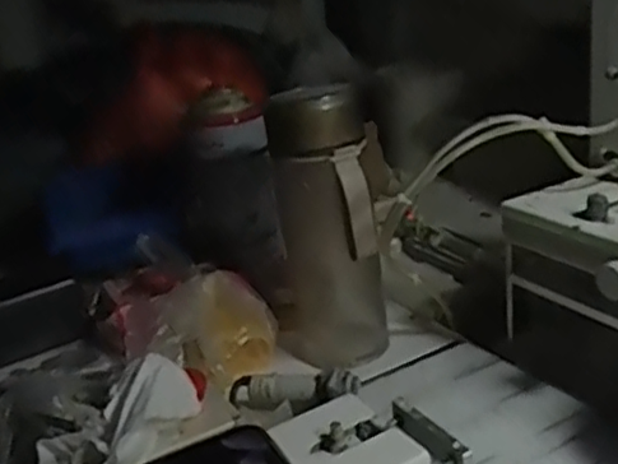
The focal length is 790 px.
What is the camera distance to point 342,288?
566 mm

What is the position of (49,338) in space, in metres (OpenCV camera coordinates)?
(-0.220, 0.090, 0.670)

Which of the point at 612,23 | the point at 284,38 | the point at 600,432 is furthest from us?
the point at 284,38

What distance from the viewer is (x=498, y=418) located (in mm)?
464

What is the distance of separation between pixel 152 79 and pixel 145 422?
48.5 cm

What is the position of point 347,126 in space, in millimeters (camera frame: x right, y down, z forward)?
(26, -72, 535)

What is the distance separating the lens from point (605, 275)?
411 millimetres

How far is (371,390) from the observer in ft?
1.750

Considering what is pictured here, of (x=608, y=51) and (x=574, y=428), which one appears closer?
(x=574, y=428)

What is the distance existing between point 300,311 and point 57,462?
0.227 m

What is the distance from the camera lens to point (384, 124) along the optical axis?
3.046ft

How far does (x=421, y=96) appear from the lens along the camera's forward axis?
90.6 centimetres

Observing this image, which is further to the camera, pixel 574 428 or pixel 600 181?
pixel 600 181

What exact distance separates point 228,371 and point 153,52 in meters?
0.384

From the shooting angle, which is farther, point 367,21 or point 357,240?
point 367,21

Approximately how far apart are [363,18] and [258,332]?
84.3cm

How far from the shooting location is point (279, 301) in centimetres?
61.5

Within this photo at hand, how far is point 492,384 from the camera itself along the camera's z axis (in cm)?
49.8

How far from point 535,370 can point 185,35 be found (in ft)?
1.565

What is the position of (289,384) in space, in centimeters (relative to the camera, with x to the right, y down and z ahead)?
(-1.2, 9.5, 49.1)

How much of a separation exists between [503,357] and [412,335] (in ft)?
0.312

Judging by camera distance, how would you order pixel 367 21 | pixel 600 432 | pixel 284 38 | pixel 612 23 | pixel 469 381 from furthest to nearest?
pixel 367 21 > pixel 284 38 > pixel 612 23 > pixel 469 381 > pixel 600 432

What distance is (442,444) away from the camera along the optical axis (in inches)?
16.30
